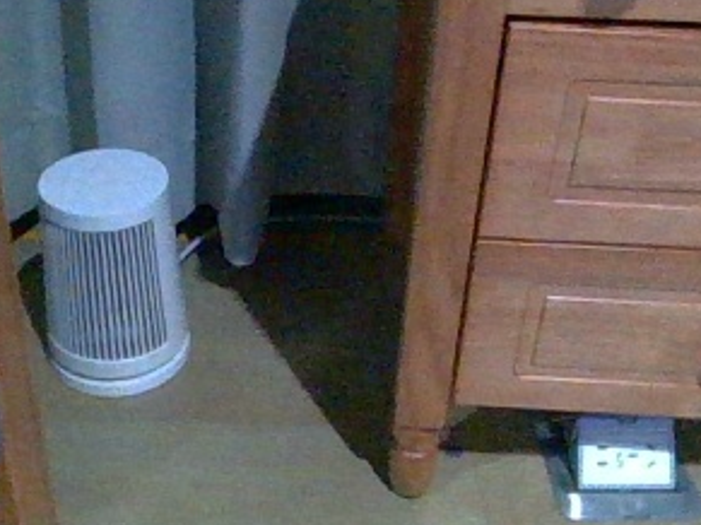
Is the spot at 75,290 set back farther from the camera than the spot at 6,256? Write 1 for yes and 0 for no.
1
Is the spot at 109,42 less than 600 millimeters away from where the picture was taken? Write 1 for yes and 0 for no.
0
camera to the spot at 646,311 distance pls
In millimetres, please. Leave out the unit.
670
